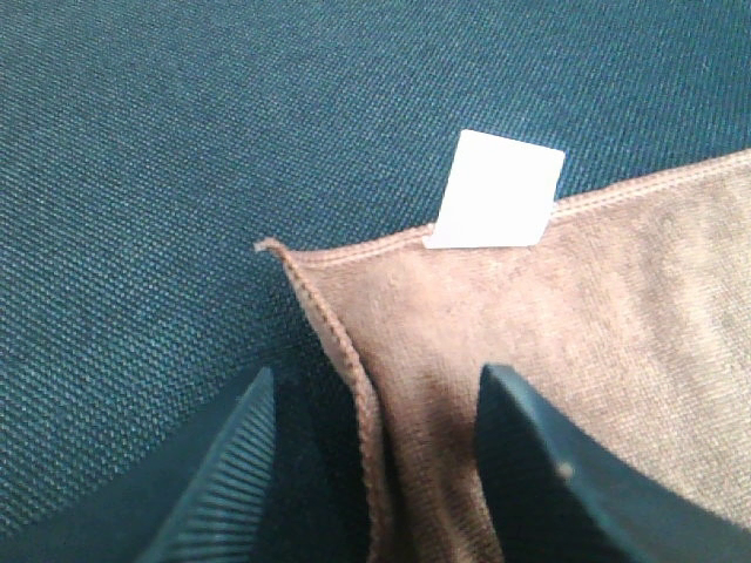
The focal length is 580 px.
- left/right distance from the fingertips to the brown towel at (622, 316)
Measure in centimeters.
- Best guess: 6.3 centimeters right.
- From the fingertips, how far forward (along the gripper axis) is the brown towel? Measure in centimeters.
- 3.0 centimeters from the fingertips.
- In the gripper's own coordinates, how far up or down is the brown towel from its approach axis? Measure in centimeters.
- Move 0.6 centimeters up.
